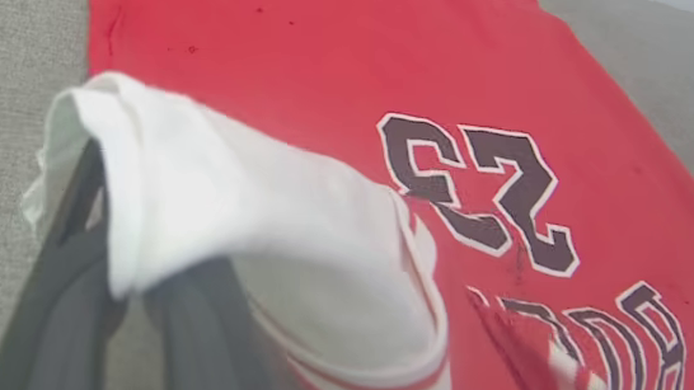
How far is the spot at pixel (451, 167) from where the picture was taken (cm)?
approx. 32.5 cm

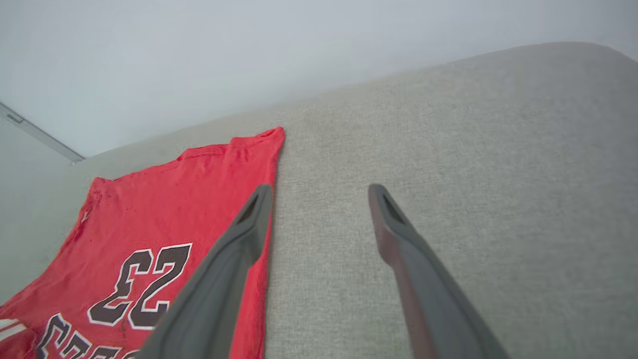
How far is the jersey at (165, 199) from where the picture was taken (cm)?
approx. 32.5 cm

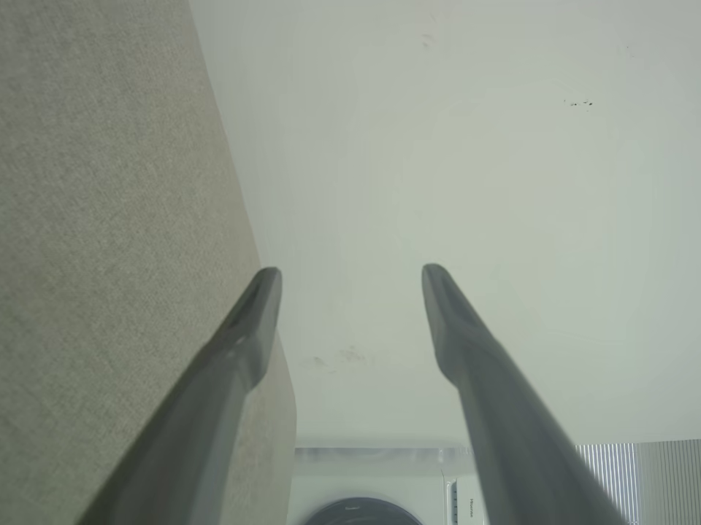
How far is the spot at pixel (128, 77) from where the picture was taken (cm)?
approx. 21.2 cm

